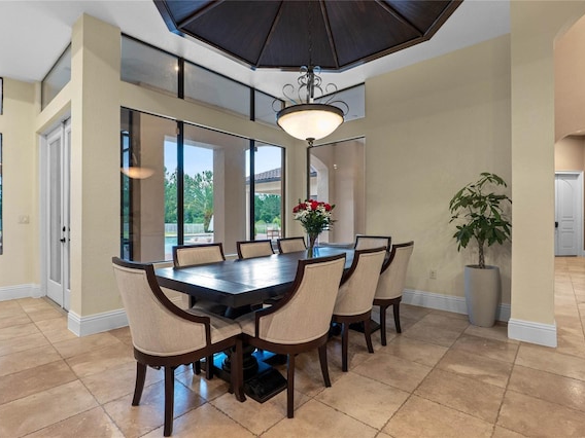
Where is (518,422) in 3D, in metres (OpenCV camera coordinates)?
(1.35, 1.22, 1.87)

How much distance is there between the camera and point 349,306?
257 cm

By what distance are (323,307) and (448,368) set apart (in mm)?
1331

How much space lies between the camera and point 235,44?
254cm

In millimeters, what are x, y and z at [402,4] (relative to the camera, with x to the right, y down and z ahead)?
(727, -1426, 2069)

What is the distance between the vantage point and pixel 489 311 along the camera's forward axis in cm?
347

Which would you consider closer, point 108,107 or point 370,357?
point 370,357

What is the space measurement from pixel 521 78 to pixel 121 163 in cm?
433

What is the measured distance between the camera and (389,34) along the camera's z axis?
7.90 ft

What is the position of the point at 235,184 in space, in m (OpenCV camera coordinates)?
(-0.96, -0.58, 5.22)

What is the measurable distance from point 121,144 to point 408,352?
376 cm

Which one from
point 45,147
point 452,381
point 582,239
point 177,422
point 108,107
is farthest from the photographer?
point 582,239

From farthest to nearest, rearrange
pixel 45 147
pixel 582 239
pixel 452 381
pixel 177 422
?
pixel 582 239 → pixel 45 147 → pixel 452 381 → pixel 177 422

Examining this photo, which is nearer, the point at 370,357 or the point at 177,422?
the point at 177,422

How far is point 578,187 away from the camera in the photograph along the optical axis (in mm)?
8583

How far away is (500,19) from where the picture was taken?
3414 mm

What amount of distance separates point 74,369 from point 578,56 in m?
8.48

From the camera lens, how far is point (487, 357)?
2743 mm

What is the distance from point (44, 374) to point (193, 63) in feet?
13.0

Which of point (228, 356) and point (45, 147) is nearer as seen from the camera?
point (228, 356)

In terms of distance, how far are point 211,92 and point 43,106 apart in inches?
97.6

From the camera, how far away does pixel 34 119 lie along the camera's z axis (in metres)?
4.71

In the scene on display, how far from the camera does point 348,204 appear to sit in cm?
542
